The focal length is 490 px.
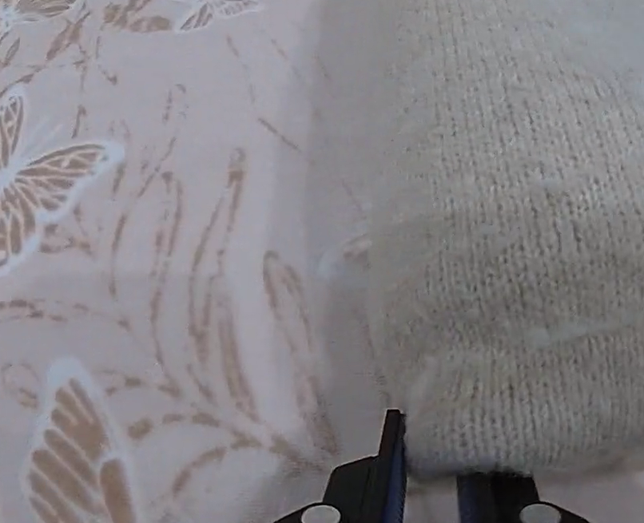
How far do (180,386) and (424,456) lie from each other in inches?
3.34

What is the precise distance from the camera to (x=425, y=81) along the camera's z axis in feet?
0.458

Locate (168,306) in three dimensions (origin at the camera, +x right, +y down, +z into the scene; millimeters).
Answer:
(-53, 14, 163)

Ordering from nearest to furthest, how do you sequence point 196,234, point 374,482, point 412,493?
1. point 374,482
2. point 412,493
3. point 196,234

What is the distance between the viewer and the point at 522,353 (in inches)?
3.75

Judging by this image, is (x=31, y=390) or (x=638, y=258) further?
(x=31, y=390)

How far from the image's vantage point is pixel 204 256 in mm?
172

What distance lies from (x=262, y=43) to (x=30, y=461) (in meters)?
0.206

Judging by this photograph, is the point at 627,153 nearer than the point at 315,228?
Yes

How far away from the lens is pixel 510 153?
11.3cm

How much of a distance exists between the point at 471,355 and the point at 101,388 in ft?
0.390

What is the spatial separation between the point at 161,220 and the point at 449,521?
14.4cm

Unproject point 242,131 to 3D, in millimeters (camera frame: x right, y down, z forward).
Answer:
(-34, -54, 200)

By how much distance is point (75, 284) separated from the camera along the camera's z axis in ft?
0.553

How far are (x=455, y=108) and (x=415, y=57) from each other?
32 millimetres

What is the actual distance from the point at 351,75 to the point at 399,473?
0.176 m

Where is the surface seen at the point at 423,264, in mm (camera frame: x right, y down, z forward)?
(24, 1, 113)

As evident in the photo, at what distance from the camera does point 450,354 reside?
0.333 feet

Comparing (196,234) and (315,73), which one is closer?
(196,234)

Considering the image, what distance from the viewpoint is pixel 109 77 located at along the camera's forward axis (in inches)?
8.82

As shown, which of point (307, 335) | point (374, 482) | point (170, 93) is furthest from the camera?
point (170, 93)

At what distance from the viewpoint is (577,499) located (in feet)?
0.421

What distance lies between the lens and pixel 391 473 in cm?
9.1
